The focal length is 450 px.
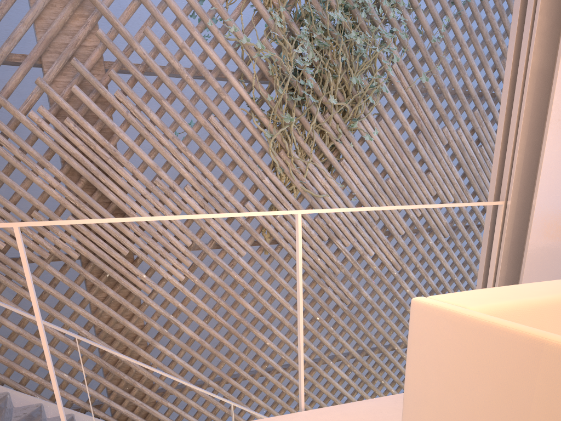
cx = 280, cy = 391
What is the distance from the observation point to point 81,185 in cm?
204

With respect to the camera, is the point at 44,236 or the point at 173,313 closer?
the point at 44,236

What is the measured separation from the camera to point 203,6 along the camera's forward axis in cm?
315

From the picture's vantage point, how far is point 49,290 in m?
2.08

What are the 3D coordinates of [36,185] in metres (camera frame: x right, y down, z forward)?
(-1.74, -1.47, 3.21)

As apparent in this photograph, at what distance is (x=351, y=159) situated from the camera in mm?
2497

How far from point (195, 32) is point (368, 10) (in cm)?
90

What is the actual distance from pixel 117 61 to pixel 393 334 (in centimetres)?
339

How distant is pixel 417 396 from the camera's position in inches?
30.9

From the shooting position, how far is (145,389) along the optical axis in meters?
2.44

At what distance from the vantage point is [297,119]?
2.30m

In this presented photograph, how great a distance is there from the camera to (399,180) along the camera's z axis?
268cm

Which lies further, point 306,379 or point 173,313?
point 306,379

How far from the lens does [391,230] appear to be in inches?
109

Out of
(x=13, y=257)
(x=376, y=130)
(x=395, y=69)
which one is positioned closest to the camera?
(x=13, y=257)

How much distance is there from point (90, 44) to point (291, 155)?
0.99m

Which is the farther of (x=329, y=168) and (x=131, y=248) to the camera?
(x=329, y=168)

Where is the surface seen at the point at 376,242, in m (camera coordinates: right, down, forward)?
(0.59, -0.92, 2.76)

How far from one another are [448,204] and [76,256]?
65.8 inches

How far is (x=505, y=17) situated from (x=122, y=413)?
3.15 meters

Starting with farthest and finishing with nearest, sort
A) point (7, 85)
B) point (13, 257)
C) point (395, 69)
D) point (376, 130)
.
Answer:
point (395, 69) → point (376, 130) → point (13, 257) → point (7, 85)

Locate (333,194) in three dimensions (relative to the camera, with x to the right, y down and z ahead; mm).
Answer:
(296, -1105, 2523)

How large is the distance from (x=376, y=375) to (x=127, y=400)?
164 centimetres
